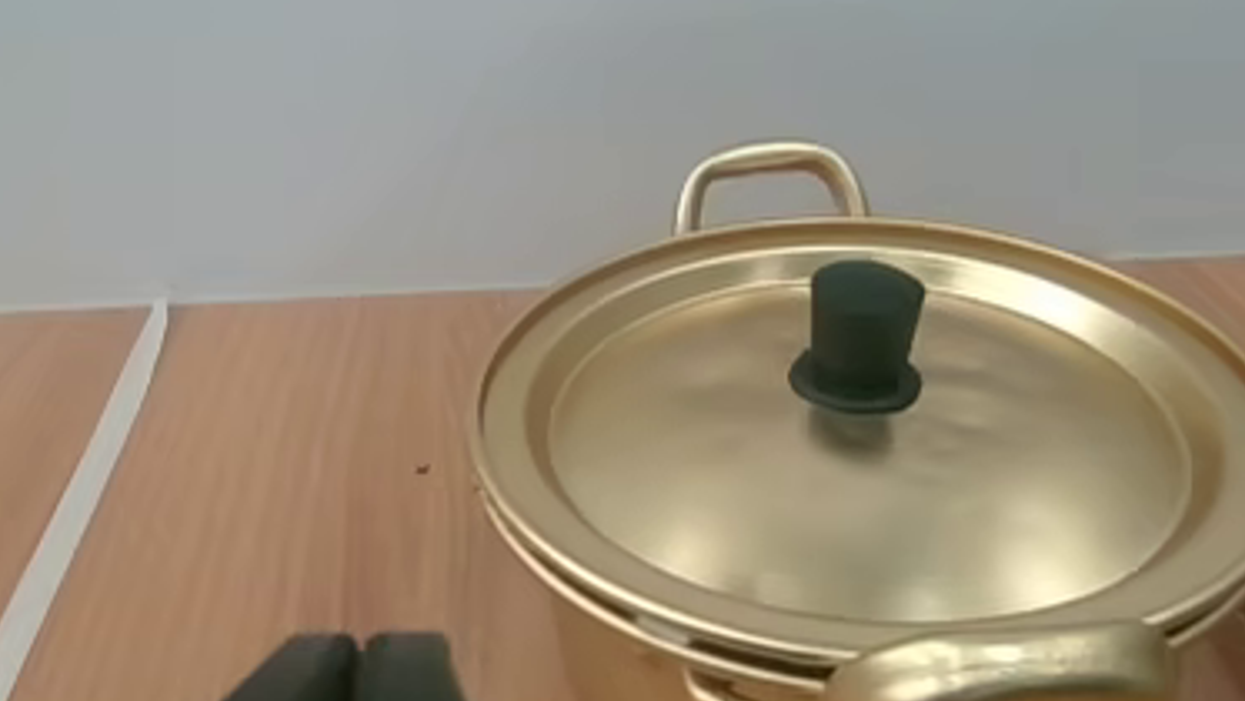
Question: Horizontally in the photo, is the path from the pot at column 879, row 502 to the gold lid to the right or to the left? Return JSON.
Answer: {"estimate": "right"}

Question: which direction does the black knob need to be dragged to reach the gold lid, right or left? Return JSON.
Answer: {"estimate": "right"}

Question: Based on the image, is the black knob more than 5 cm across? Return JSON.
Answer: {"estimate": false}

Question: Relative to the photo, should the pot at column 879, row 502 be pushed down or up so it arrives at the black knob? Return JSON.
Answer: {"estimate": "up"}

